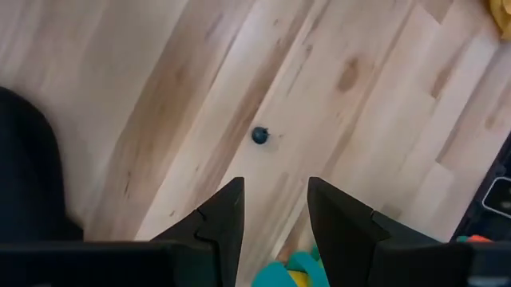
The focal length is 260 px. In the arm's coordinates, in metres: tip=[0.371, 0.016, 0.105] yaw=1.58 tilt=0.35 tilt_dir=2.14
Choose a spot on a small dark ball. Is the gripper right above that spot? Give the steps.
Small dark ball: at (259, 136)
Spot straight below the gripper: (228, 146)
Gap right in the picture ≈ 0.025 m
Gap up in the picture ≈ 0.008 m
Picture right, in the arm's axes = (cos(yaw), sin(yaw)) = (cos(1.58), sin(1.58)) = (-0.009, 1.000)
Picture up, in the arm's axes = (-sin(yaw), cos(yaw)) = (-1.000, -0.009)
Move = gap right × picture right + gap up × picture up = 0.025 × (-0.009, 1.000) + 0.008 × (-1.000, -0.009) = (-0.008, 0.025) m
Goal = tip + move = (0.371, 0.016) + (-0.008, 0.025) = (0.363, 0.041) m
Length of the move = √((-0.008)² + 0.025²) = 0.026 m
Lined up (within 0.02 m)? 0.026 ≥ 0.02, so no
